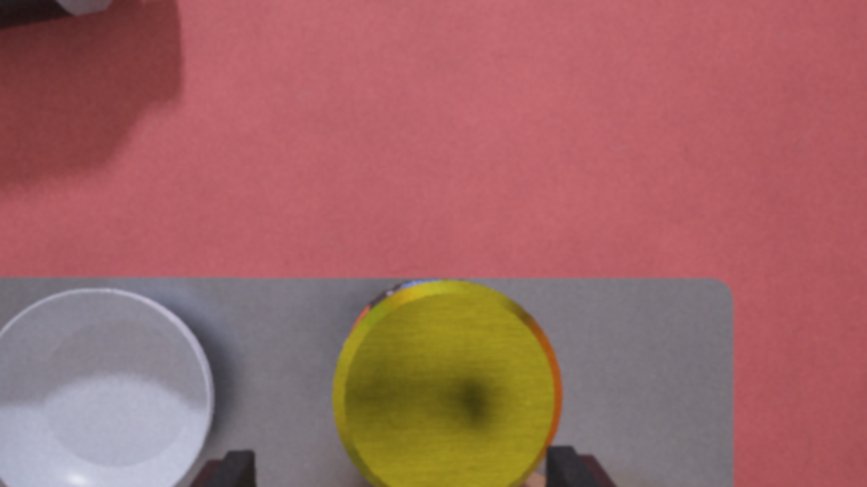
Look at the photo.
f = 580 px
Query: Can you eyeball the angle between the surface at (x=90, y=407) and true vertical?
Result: Around 90°.
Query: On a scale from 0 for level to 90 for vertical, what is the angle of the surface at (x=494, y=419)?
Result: Around 0°.
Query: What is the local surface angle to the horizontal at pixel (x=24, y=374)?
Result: Around 41°.
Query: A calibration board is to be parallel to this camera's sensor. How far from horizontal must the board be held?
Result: Around 7°.
